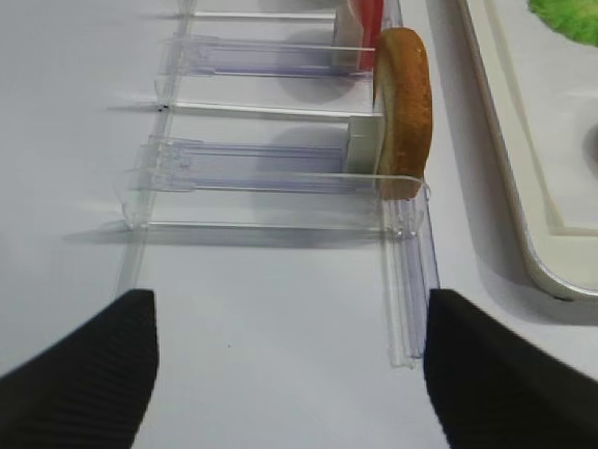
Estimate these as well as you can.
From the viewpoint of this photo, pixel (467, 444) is 3.9 in away.
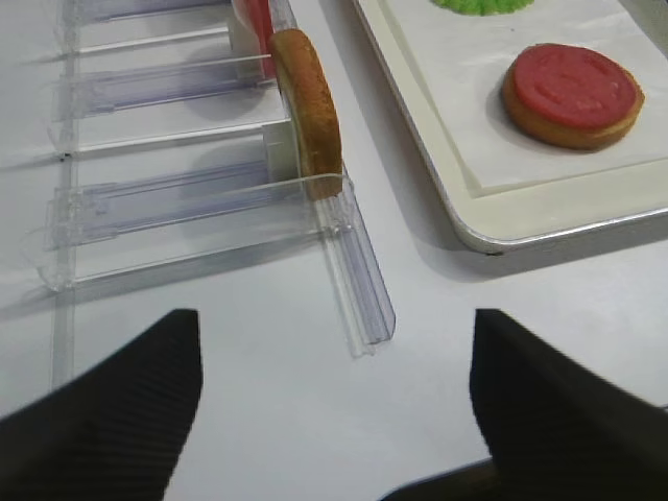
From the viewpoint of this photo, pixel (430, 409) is 10.5 in away.
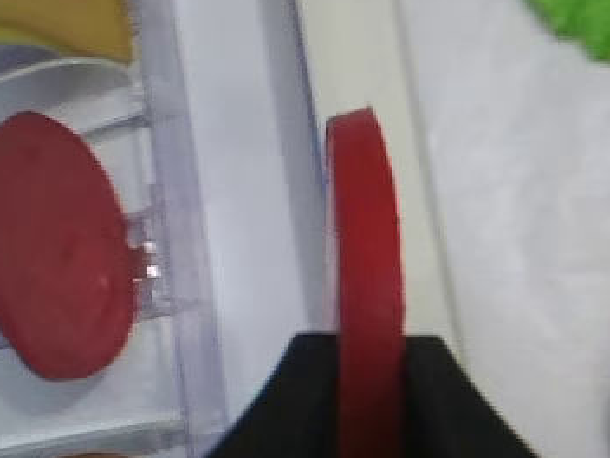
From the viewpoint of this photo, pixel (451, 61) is 11.2 in away.
